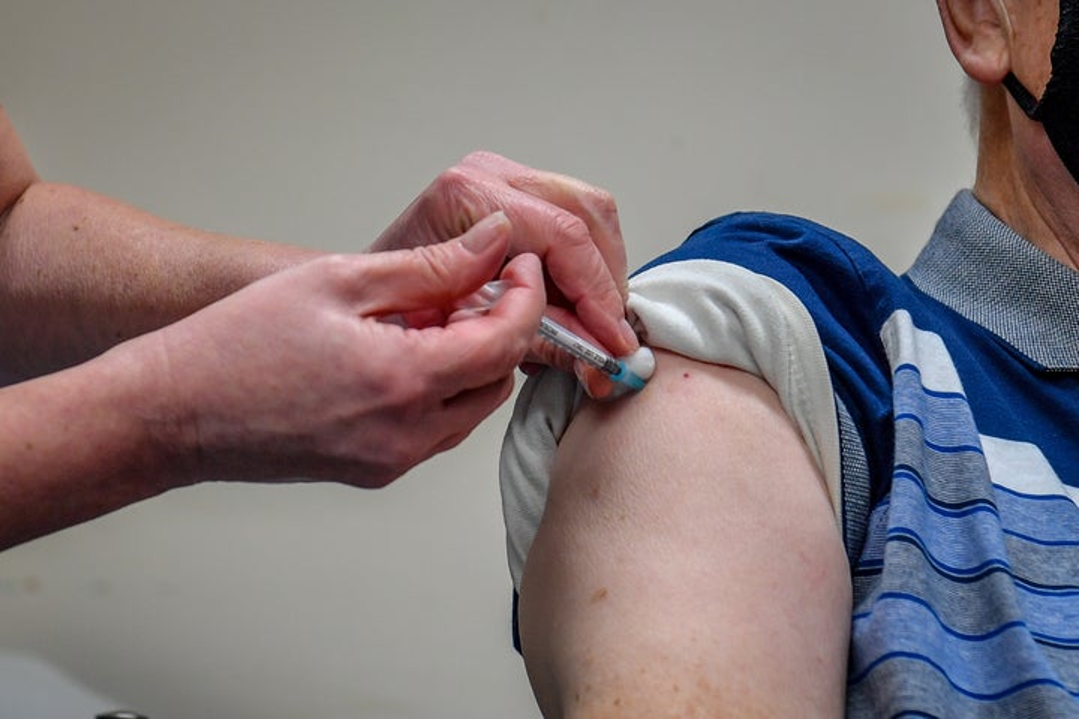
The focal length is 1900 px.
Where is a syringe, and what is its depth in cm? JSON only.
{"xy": [574, 342], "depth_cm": 73.3}
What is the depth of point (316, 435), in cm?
69.7
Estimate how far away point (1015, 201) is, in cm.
87.1
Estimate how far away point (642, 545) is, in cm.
71.3
